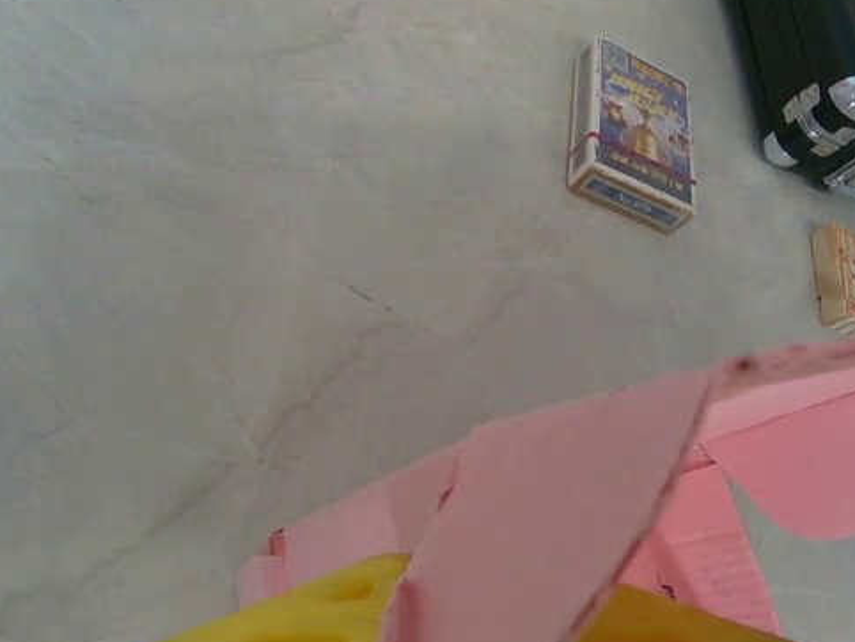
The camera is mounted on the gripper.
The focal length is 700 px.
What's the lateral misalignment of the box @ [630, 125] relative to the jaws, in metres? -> Around 0.081 metres to the right.
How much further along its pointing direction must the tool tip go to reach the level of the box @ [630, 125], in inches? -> 10.4 inches more.
